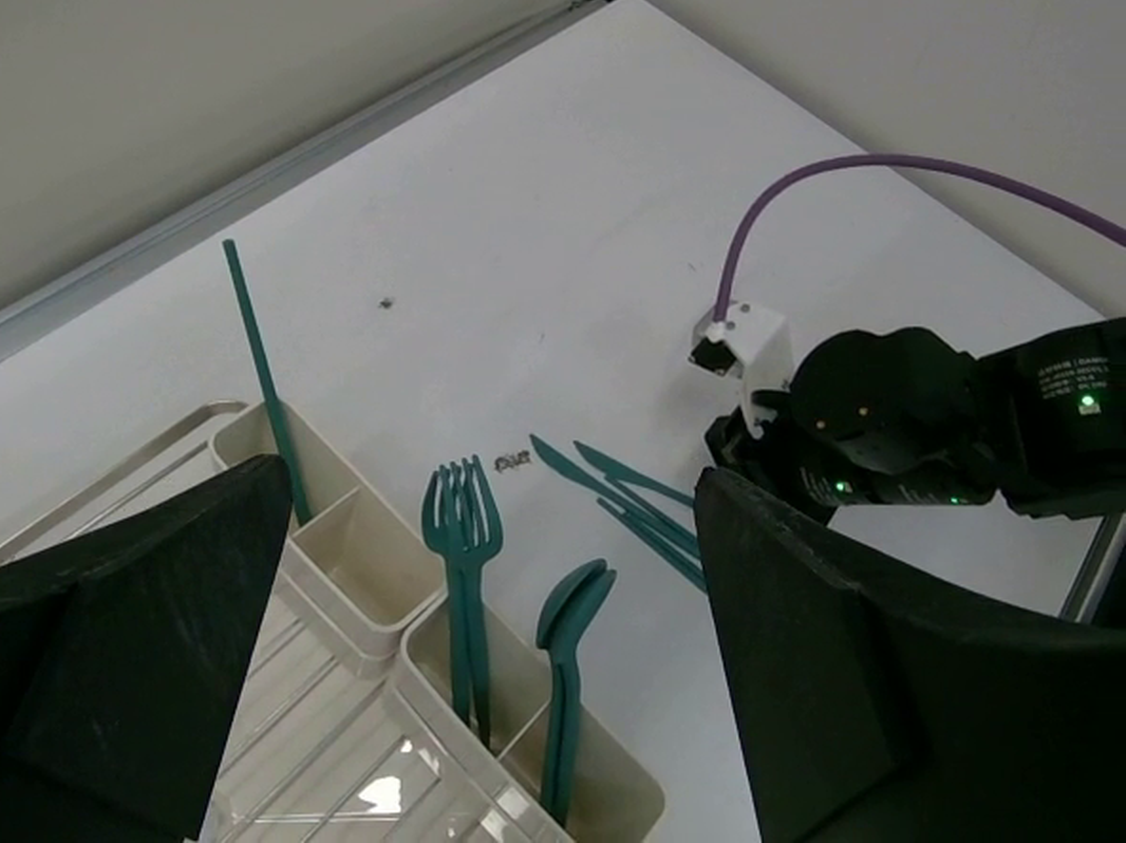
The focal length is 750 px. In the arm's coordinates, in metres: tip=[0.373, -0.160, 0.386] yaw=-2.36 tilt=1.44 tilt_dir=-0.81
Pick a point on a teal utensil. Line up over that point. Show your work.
Teal utensil: at (276, 411)
Going straight down, the gripper lands at: (422, 730)
Error right in the picture ≈ -0.086 m
Error up in the picture ≈ 0.119 m
Picture right, in the arm's axes = (cos(yaw), sin(yaw)) = (cos(-2.36), sin(-2.36)) = (-0.710, -0.704)
Picture up, in the arm's axes = (-sin(yaw), cos(yaw)) = (0.704, -0.710)
Move = error right · picture right + error up · picture up = -0.086 · (-0.710, -0.704) + 0.119 · (0.704, -0.710) = (0.145, -0.024) m
Goal = tip + move = (0.373, -0.160) + (0.145, -0.024) = (0.518, -0.184) m
Distance to move = √(0.145² + (-0.024)²) = 0.147 m
Lined up before moving (within 0.02 m)? 0.147 ≥ 0.02, so no
